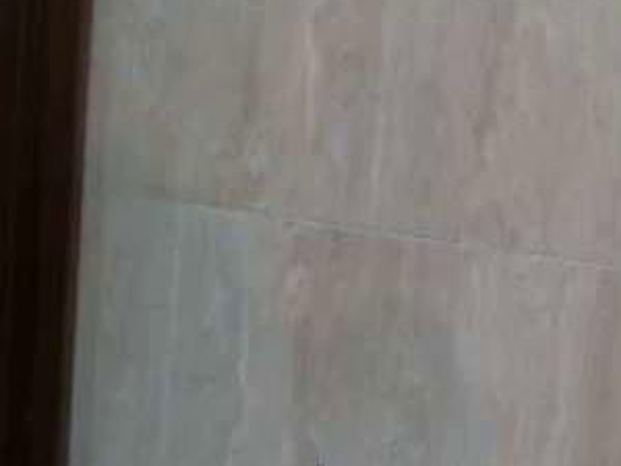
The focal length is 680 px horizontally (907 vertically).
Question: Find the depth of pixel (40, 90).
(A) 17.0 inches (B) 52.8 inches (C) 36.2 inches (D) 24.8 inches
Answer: (A) 17.0 inches

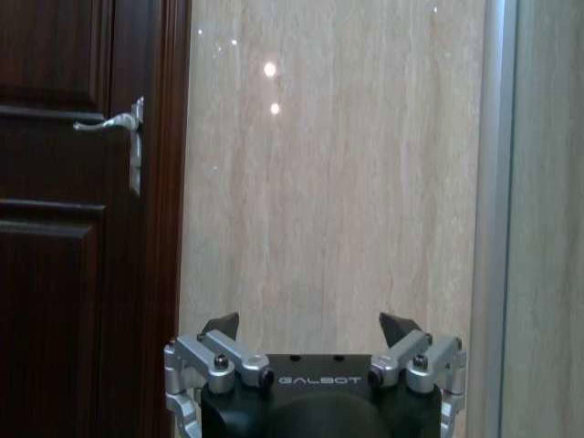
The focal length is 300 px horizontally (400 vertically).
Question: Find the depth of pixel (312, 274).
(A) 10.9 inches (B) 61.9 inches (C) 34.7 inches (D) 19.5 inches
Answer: (D) 19.5 inches

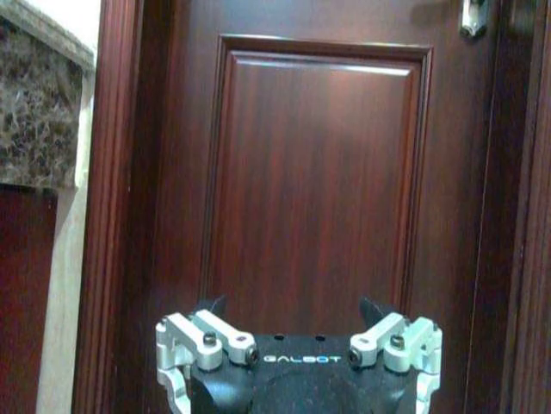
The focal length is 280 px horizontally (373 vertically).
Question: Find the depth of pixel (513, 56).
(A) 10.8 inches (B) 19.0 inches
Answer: (B) 19.0 inches

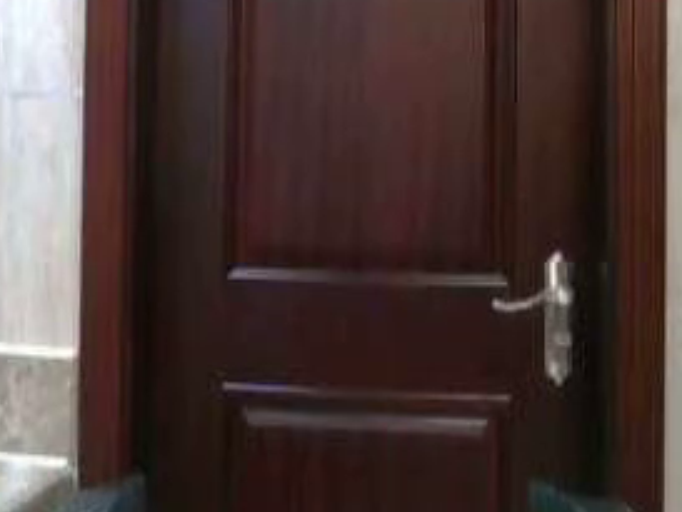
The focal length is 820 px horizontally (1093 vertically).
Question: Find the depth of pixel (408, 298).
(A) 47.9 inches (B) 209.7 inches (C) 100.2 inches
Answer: (A) 47.9 inches

